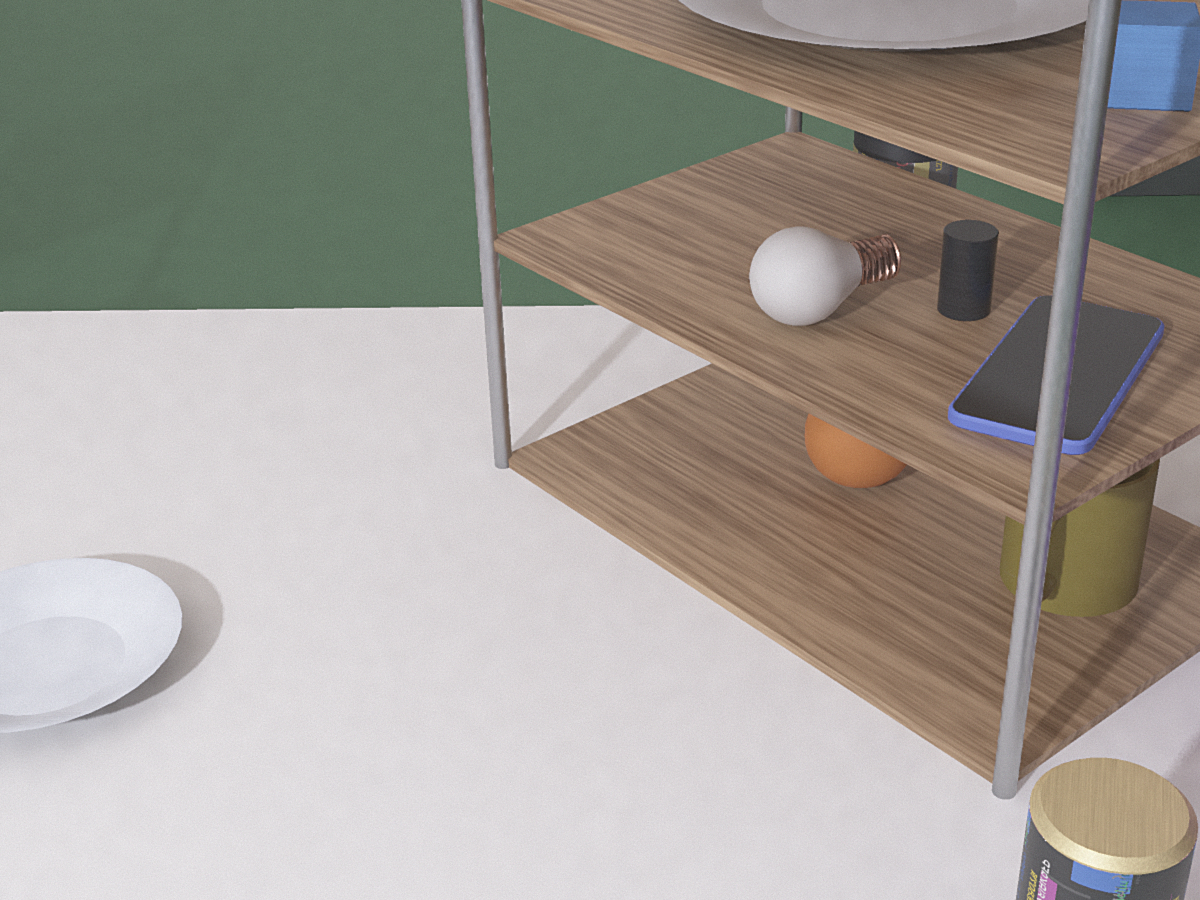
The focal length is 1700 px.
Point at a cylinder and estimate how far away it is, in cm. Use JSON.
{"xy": [967, 270], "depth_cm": 93.4}
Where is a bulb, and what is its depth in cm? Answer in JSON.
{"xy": [816, 272], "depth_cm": 91.7}
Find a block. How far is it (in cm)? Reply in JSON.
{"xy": [1156, 56], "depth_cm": 76.2}
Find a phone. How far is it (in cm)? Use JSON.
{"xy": [1094, 380], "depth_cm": 87.3}
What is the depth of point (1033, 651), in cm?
81.6
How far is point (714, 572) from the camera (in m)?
1.028
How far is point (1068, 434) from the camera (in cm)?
82.9
